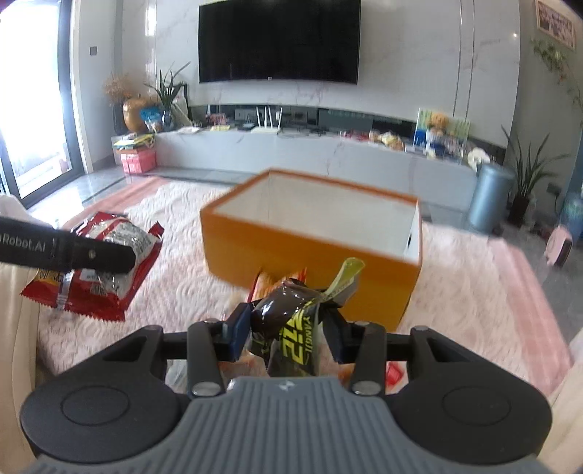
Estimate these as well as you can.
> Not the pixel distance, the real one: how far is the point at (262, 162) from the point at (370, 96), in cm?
88.2 centimetres
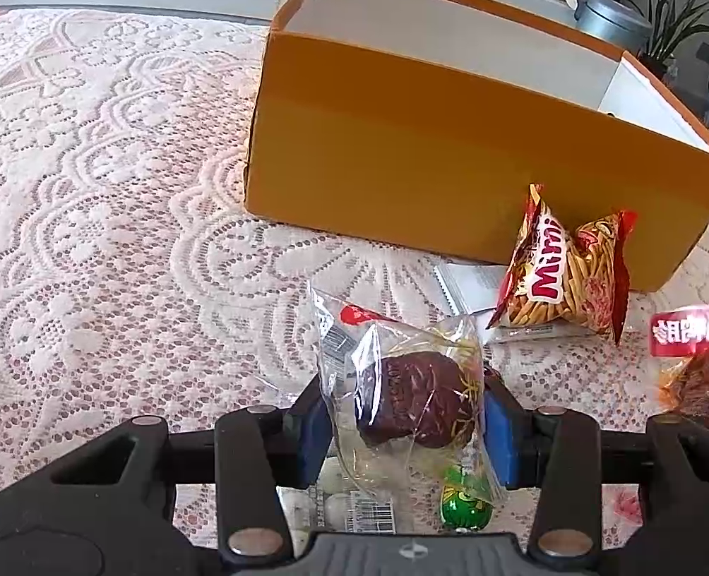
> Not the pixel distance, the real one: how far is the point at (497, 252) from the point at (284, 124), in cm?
14.7 centimetres
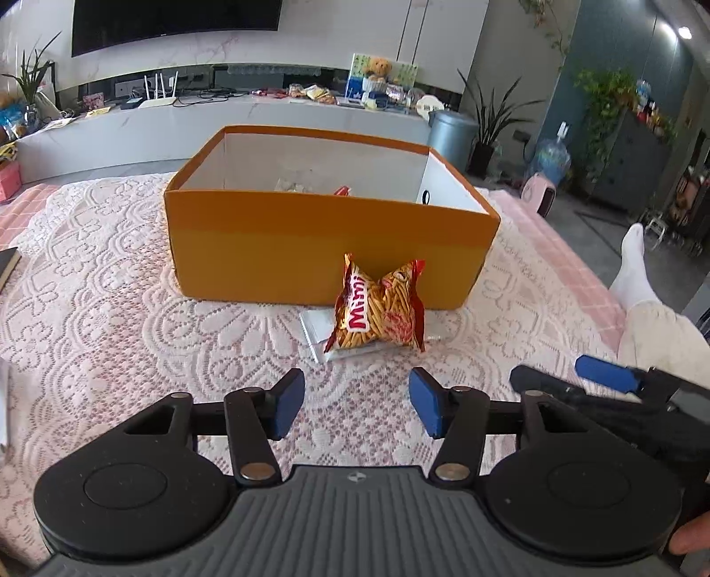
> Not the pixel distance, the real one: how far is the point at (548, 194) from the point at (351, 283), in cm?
175.0 centimetres
